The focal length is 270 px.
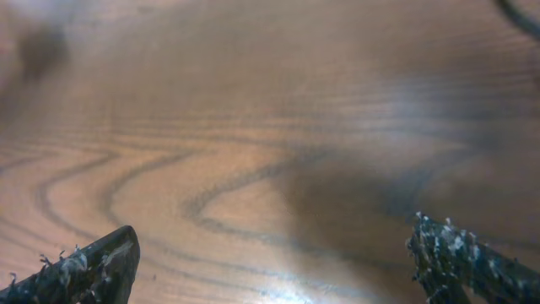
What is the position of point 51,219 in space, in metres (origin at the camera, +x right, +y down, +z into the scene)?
(-0.202, 0.064, 0.254)

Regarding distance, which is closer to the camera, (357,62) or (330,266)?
(330,266)

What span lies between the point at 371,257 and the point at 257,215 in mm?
74

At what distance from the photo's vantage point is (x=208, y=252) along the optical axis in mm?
187

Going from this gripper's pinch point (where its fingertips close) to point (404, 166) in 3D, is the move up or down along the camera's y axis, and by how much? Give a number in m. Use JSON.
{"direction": "up", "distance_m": 0.025}

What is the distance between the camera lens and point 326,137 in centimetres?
18.7

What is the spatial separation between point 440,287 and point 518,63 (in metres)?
0.155

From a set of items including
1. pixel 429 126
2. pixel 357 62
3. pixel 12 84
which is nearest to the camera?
pixel 429 126

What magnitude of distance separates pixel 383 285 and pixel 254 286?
0.247ft

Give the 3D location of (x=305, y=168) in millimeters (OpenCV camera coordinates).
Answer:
(26, 12, 184)

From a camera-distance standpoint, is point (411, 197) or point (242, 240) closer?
point (411, 197)

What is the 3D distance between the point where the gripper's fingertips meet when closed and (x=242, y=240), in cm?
9.2

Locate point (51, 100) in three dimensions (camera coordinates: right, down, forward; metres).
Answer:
(-0.259, -0.060, 0.324)

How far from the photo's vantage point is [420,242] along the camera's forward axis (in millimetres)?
89

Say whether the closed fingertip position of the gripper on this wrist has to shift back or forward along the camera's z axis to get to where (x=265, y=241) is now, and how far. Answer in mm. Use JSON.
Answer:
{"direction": "forward", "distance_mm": 82}

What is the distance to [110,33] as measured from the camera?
1.076 feet

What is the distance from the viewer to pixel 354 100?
18.8 cm

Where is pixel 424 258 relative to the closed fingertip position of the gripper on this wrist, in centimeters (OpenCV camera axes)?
(5.0, 0.0, -0.8)

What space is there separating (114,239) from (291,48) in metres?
0.191

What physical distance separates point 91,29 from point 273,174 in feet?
1.075

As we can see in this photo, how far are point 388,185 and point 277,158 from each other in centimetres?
7.4

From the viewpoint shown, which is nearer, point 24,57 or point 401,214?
point 401,214

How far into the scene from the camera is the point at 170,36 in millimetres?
285

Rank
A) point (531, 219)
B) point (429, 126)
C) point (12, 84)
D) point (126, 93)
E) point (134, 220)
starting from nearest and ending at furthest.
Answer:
point (531, 219)
point (429, 126)
point (134, 220)
point (126, 93)
point (12, 84)

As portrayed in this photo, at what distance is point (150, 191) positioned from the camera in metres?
0.223

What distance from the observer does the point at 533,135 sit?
0.146m

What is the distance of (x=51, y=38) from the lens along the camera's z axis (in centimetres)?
37.6
